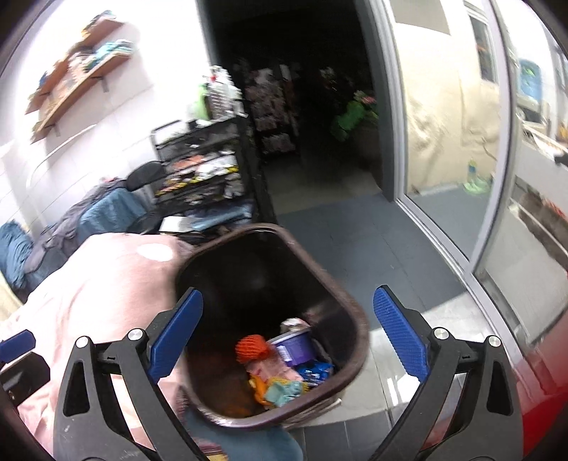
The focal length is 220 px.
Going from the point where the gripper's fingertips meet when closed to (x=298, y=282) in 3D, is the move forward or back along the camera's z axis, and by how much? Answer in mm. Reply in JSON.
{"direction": "forward", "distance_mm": 221}

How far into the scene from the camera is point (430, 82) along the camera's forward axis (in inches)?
37.38

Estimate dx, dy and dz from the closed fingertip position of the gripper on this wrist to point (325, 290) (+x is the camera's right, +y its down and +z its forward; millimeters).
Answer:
(44, 39, 126)

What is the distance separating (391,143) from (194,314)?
147.4cm

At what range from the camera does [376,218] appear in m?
1.393

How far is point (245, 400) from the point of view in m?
0.300

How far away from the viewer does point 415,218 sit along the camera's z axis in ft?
4.133

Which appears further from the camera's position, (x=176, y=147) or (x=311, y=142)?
(x=311, y=142)

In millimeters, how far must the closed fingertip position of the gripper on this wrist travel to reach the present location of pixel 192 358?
188

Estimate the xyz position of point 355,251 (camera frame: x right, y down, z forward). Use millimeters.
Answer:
(380, 130, 1191)

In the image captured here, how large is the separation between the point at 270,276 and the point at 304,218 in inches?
46.75

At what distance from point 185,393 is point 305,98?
3.345 metres

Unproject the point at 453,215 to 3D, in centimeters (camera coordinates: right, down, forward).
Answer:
(107.8, -8.6, 113.1)

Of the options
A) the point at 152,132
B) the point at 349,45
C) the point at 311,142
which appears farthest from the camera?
the point at 311,142

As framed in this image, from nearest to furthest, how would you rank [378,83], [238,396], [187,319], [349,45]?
[187,319]
[238,396]
[378,83]
[349,45]

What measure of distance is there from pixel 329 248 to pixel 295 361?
962 millimetres

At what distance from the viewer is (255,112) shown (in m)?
2.785

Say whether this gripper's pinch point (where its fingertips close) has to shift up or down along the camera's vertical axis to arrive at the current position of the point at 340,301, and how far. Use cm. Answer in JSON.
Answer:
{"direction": "down", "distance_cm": 4.5}

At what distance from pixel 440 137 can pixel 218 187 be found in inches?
58.25

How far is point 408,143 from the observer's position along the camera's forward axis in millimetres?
1187

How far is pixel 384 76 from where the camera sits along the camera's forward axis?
3.220 feet

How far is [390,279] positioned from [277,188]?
1.486 metres

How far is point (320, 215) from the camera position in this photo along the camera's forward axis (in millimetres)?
1578

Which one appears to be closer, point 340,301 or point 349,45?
point 340,301

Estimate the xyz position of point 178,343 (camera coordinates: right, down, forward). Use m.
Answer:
(-0.049, 0.051, 0.079)

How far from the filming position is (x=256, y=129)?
293.6cm

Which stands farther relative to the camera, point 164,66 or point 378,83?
point 378,83
